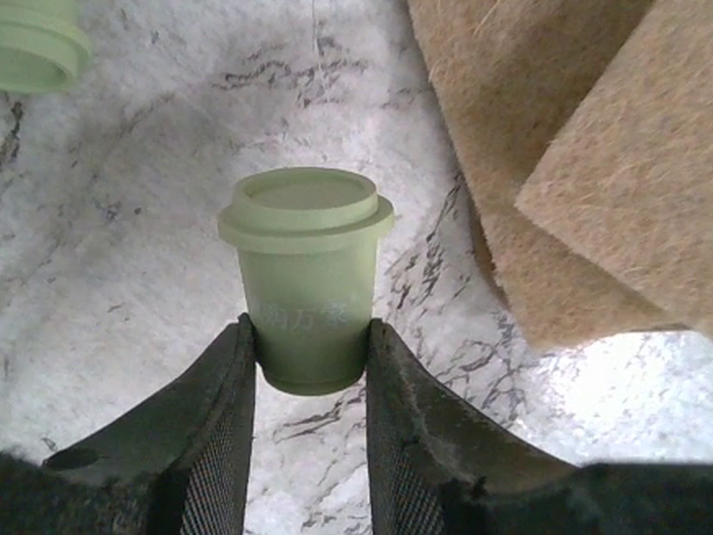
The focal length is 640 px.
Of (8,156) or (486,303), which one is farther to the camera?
(486,303)

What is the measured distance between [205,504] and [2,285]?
131mm

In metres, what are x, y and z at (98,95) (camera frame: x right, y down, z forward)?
(-0.071, -0.047, 0.172)

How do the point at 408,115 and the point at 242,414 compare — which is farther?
the point at 408,115

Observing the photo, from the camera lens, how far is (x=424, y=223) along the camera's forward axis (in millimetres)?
190

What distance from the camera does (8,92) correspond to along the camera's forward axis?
16.8 cm

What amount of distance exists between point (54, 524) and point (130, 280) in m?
0.147

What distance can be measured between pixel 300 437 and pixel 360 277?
0.269 feet

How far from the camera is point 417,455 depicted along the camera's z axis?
0.076 metres

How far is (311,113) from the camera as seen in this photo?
18.2 cm

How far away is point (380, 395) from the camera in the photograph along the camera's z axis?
0.100m

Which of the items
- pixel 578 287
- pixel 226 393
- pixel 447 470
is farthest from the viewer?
pixel 578 287

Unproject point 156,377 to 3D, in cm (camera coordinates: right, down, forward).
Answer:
(-5.8, 3.2, 18.4)

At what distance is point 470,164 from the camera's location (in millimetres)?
174

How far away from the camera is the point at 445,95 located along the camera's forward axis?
0.172 m

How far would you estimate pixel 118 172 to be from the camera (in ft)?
0.575

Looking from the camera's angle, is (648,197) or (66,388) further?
(66,388)

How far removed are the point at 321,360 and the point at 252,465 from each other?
74 mm

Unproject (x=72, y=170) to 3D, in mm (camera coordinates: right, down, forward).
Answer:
(-79, -27, 173)

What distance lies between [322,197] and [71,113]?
8.7 cm

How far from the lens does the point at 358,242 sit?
0.125 meters

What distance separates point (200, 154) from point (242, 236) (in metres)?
0.064

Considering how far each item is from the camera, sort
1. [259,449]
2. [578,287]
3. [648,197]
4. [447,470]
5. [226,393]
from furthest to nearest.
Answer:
1. [259,449]
2. [578,287]
3. [648,197]
4. [226,393]
5. [447,470]
